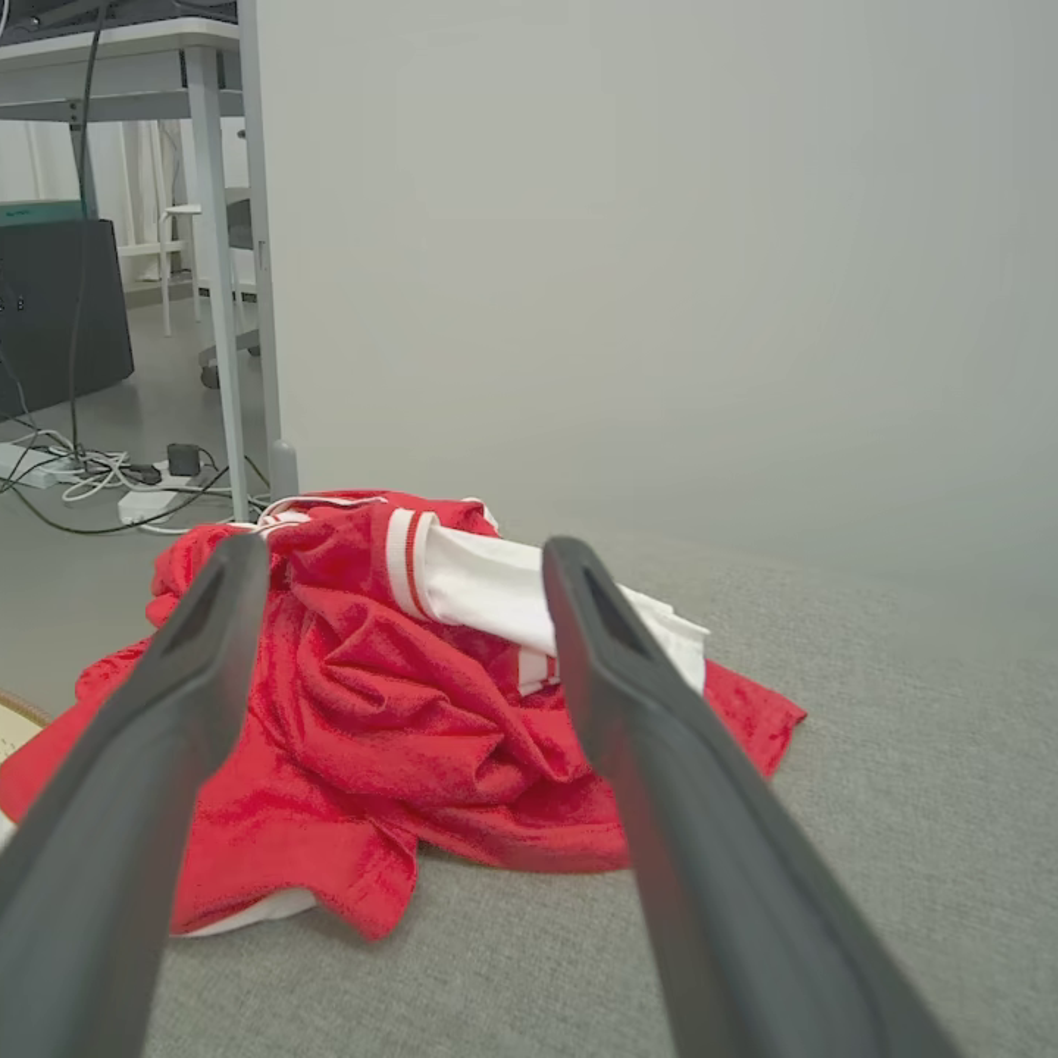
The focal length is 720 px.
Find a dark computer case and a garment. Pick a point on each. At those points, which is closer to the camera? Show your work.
Dark computer case: at (38, 247), depth ≈ 176.2 cm
Garment: at (404, 751), depth ≈ 24.4 cm
Depths: 24.4 < 176.2
Closer: garment
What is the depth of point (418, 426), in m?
0.92
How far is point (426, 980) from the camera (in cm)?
21.9
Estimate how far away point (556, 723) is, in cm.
26.5
